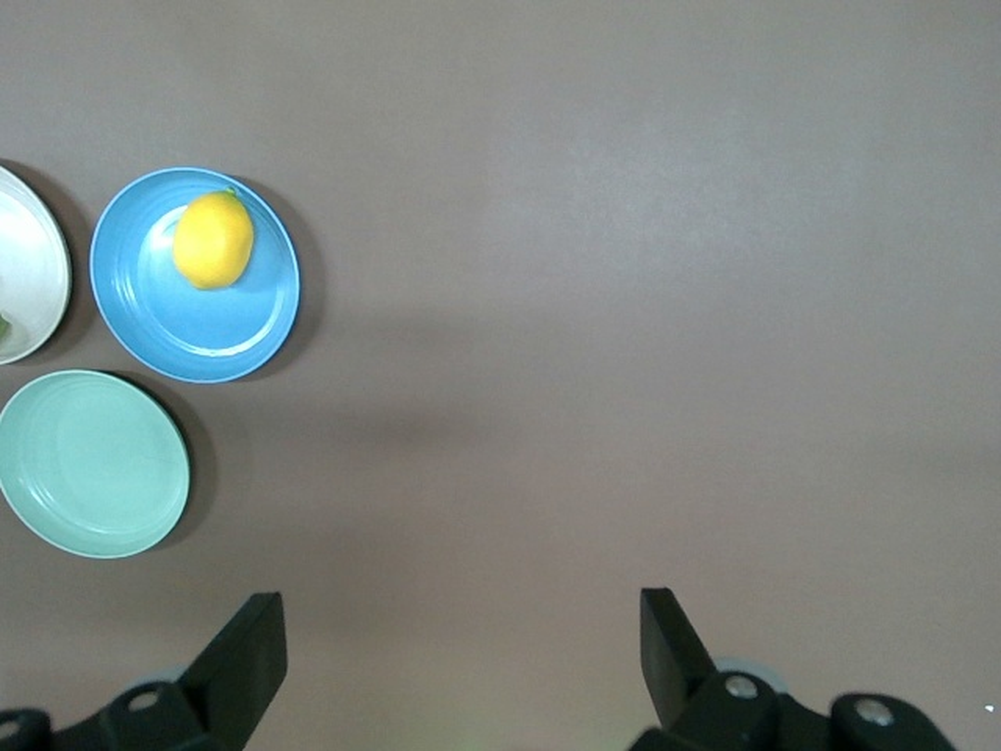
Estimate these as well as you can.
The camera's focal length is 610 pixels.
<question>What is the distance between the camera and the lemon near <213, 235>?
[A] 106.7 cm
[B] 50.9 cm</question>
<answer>B</answer>
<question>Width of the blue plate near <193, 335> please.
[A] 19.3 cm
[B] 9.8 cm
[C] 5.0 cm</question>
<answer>A</answer>
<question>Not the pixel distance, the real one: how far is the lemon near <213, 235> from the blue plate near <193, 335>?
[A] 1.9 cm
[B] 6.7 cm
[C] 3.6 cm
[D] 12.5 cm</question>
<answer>D</answer>
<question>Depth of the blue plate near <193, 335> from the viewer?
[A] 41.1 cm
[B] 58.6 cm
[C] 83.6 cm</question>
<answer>B</answer>
